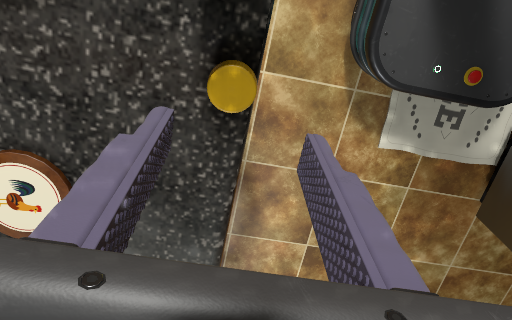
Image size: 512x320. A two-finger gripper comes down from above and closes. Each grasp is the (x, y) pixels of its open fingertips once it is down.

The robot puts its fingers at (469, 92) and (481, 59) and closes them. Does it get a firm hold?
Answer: Yes

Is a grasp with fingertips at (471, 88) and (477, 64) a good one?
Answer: Yes

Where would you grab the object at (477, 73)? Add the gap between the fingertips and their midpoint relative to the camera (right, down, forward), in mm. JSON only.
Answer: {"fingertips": [[471, 88], [476, 64]], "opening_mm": 60, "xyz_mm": [554, -212, 961]}

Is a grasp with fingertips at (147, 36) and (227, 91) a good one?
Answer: No

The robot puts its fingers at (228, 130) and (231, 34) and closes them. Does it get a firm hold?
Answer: Yes

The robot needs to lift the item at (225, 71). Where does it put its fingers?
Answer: [[195, 80], [270, 89]]

